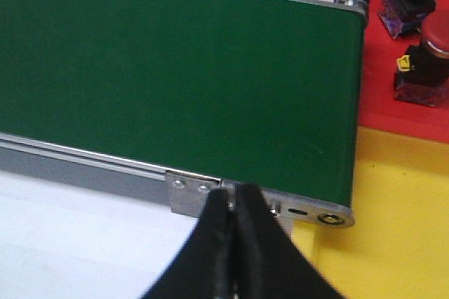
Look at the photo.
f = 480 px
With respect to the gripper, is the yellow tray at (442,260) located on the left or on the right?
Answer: right
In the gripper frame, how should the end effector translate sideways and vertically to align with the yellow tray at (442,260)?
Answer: 5.5 inches right, 6.0 inches down
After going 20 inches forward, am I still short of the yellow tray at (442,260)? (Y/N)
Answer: N
